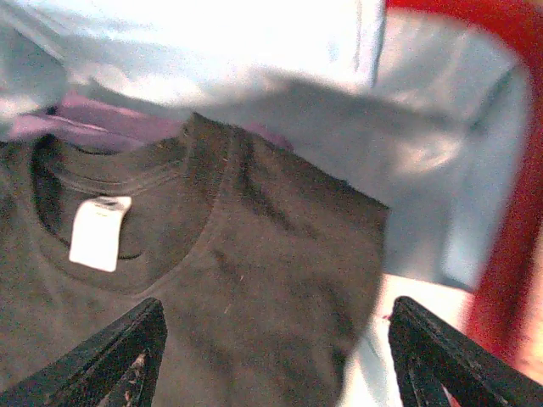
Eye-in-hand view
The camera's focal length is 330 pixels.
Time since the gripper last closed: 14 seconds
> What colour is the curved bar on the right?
The curved bar on the right is red.
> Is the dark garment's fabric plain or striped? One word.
Plain
> Of pixel x=480, y=225 and the white label at x=99, y=233, which one is farther from the camera?
white label at x=99, y=233
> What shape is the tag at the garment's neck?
The tag is roughly rectangular.
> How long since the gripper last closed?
14 seconds
